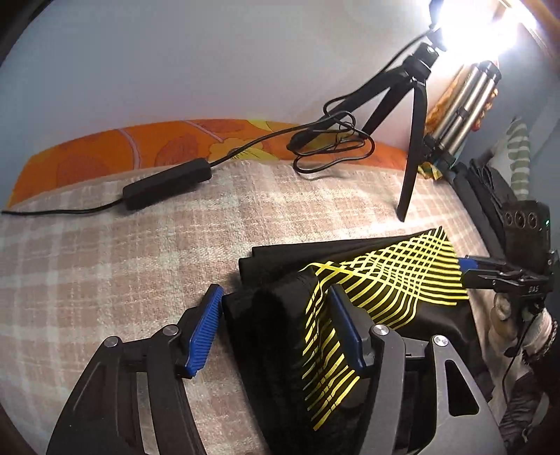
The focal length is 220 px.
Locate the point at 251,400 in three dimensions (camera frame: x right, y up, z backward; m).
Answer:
(-0.013, -0.091, -0.090)

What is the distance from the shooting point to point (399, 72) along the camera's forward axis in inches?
5.80

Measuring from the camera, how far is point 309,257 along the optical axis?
0.457 ft

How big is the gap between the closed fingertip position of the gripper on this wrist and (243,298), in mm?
27

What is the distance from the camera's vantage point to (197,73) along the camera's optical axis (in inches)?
6.49

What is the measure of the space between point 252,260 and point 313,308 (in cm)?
4.9

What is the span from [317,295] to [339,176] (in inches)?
5.78

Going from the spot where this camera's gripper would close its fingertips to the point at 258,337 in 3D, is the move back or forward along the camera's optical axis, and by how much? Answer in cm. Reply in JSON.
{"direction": "back", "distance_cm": 2.8}

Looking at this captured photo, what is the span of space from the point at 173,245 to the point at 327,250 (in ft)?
0.34

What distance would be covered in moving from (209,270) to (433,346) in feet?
0.41

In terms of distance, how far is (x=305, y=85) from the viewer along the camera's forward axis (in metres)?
0.22

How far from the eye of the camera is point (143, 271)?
11.2 centimetres

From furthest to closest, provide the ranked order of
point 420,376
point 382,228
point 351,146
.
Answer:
point 351,146 → point 382,228 → point 420,376

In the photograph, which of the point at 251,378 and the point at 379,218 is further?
the point at 379,218

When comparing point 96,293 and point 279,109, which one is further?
point 279,109

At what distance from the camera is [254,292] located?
0.11 metres

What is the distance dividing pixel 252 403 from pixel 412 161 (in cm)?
25.1

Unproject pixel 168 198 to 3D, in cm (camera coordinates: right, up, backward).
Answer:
(-7.9, 2.5, -14.3)

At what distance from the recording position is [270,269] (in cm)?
13.0

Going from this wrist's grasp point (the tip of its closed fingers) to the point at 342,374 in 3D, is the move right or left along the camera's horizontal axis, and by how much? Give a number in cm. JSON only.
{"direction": "right", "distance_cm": 3.6}

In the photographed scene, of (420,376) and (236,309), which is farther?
(236,309)

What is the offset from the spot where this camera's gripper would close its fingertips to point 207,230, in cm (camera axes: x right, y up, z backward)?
(-4.6, 3.6, -0.8)

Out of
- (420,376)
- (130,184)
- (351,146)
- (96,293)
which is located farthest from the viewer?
(351,146)

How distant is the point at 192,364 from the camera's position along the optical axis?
0.06 metres

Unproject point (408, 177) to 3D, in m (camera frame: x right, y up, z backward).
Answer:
(0.144, 0.059, -0.196)

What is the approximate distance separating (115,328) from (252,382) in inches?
3.30

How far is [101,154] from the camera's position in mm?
150
